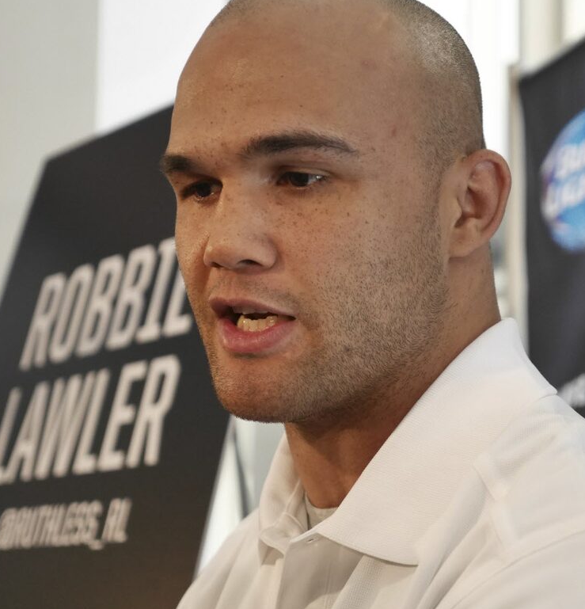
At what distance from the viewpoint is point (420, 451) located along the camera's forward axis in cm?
129

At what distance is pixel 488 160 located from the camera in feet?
4.83

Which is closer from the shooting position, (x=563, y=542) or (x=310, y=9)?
(x=563, y=542)

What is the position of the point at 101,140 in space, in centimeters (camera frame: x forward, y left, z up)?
(341, 57, 49)

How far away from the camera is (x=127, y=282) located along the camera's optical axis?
312 cm

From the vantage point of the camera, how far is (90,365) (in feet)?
10.3

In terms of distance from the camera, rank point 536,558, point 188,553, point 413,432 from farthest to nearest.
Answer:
point 188,553, point 413,432, point 536,558

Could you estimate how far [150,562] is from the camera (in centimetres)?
264

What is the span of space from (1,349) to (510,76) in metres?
1.73

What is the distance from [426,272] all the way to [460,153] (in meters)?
0.17

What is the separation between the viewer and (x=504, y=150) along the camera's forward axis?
11.0ft

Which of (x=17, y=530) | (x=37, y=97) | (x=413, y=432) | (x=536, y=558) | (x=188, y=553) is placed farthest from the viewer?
(x=37, y=97)

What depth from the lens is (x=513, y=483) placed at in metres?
1.15

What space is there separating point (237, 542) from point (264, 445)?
1.92 m

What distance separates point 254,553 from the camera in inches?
62.0

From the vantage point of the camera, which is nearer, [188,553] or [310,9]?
[310,9]

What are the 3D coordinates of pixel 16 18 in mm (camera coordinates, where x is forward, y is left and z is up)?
(4877, 1189, 1230)

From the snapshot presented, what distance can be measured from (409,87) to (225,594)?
0.72m

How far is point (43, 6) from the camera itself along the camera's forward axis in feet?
16.0

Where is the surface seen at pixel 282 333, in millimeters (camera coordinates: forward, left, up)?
(1340, 12, -34)

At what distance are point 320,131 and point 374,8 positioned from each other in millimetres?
220

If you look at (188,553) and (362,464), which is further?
(188,553)

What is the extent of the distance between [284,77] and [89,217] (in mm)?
2054
